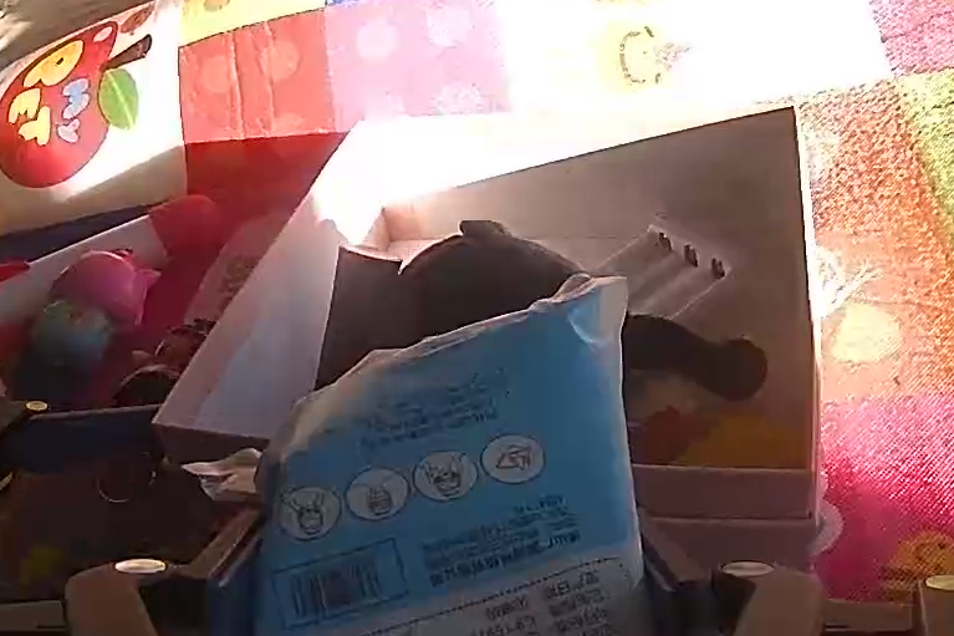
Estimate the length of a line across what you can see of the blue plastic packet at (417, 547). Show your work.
Real size ≈ 4.7 cm
Edge pixels: (255, 566), (636, 523)
Size in pixels = √((636 − 255)² + (566 − 523)²) = 383 px
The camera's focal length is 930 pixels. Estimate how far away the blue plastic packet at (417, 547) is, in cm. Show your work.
Depth = focal length × real size ÷ size in pixels = 930 × 4.7 ÷ 383 = 11.4 cm
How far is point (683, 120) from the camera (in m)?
0.447
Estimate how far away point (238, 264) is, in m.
0.470
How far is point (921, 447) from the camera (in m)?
0.285
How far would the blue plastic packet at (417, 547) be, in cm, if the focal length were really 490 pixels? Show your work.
Depth = focal length × real size ÷ size in pixels = 490 × 4.7 ÷ 383 = 6.0 cm
